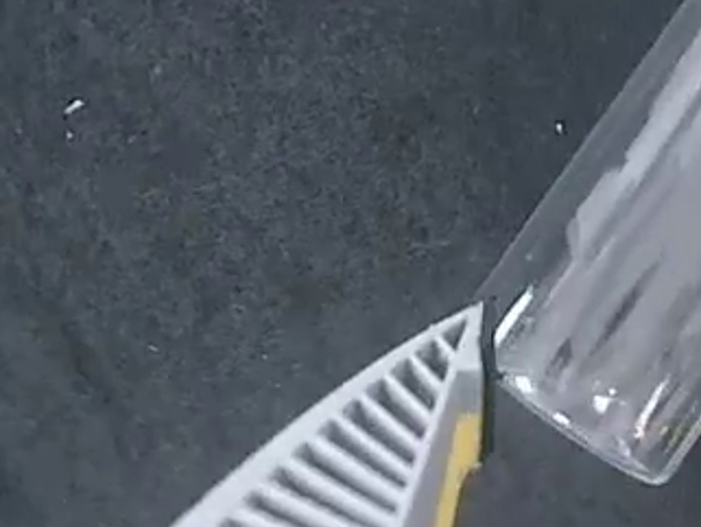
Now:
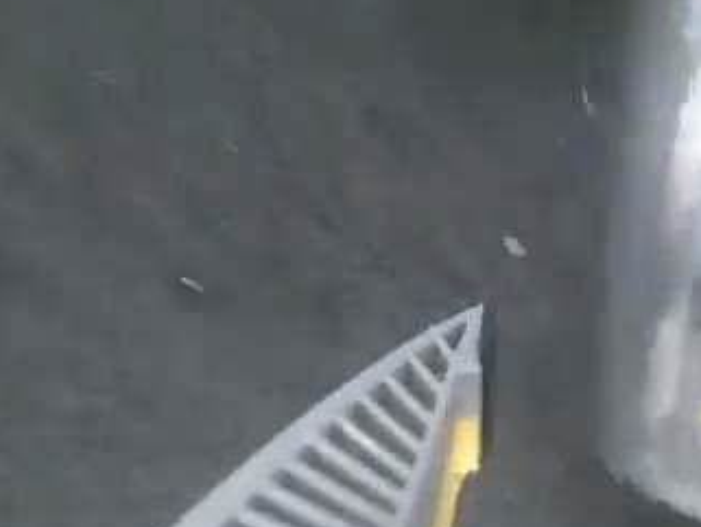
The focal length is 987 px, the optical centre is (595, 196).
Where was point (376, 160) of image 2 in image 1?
out of view
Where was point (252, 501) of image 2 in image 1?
on the gripper
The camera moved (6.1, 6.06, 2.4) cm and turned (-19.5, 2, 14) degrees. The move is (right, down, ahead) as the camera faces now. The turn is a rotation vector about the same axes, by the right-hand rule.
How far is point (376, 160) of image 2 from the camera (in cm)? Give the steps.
Match in image 1: out of view, so can't triangulate
Estimated depth ≈ 17.3 cm
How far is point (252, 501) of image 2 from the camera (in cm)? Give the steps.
Match in image 1: it moves with the camera, so can't triangulate
Estimated depth ≈ 9.2 cm
